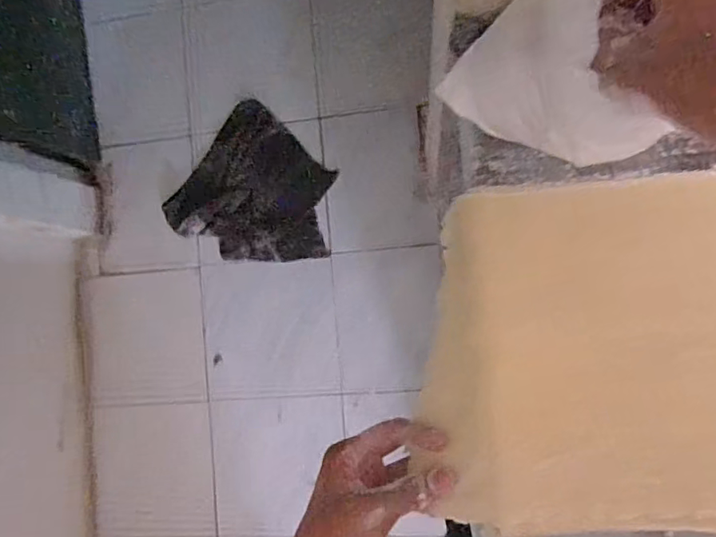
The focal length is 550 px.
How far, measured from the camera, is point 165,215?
1.258m

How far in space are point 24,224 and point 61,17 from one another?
473 mm

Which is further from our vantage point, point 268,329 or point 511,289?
point 268,329

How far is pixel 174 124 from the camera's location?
1.264 metres

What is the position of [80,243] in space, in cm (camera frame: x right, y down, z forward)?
(-66.4, -6.0, 126.6)

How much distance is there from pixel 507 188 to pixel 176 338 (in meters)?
1.228

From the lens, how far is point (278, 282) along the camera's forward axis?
1221 millimetres

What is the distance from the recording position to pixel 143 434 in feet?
4.661

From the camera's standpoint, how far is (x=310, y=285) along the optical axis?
120.6cm

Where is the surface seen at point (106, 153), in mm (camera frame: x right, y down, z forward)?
(-597, -274, 1259)

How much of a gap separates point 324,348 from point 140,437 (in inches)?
24.29

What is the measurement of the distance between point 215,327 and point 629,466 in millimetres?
995

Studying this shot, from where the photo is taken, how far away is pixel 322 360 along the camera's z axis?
1187 mm

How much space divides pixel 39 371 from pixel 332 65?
94.9 centimetres

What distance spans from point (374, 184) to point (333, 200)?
0.317ft

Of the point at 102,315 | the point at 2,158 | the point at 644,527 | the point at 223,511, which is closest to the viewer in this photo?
the point at 644,527

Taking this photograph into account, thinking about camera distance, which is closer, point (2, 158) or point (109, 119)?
point (2, 158)

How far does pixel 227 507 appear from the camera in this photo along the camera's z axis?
1.194m

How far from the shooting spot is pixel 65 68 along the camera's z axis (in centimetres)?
119.6

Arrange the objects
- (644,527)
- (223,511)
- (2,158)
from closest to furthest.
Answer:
(644,527), (2,158), (223,511)

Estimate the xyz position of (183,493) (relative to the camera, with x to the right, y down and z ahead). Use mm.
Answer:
(-485, 623, 1485)

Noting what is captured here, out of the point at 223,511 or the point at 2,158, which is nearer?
the point at 2,158

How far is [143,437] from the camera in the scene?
4.660ft
